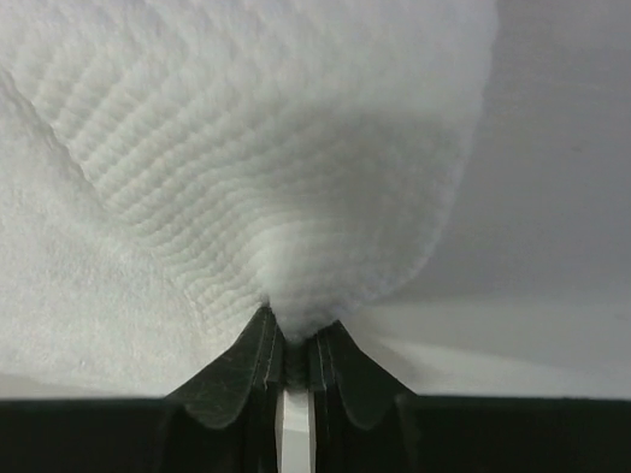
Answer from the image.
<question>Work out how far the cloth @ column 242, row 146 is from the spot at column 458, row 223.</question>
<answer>Measured point to point, the cloth @ column 242, row 146 and the spot at column 458, row 223 are 5.5 centimeters apart.</answer>
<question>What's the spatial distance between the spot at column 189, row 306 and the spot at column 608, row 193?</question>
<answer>Measured in 3D, the distance from the spot at column 189, row 306 to the spot at column 608, row 193 is 12.6 centimeters.</answer>
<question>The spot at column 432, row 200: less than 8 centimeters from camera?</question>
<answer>No.</answer>
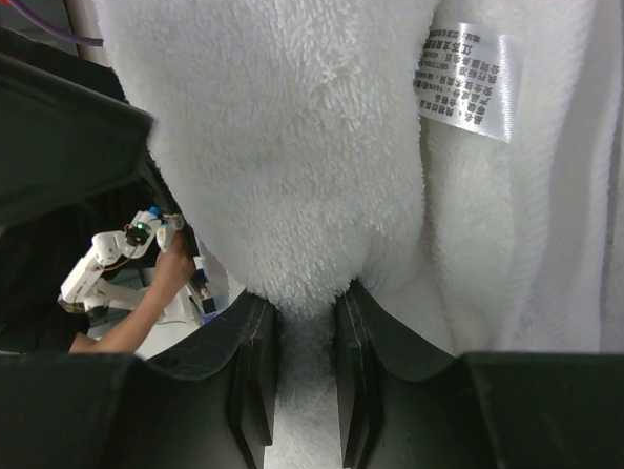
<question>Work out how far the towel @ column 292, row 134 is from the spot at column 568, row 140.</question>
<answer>Measured point to point, the towel @ column 292, row 134 and the spot at column 568, row 140 are 6.7 centimeters apart.</answer>
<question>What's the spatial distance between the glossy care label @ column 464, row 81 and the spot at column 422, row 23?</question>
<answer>Measured in 3D, the distance from the glossy care label @ column 464, row 81 to the spot at column 422, row 23 is 2.0 centimeters.</answer>
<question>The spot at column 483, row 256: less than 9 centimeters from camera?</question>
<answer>No.</answer>
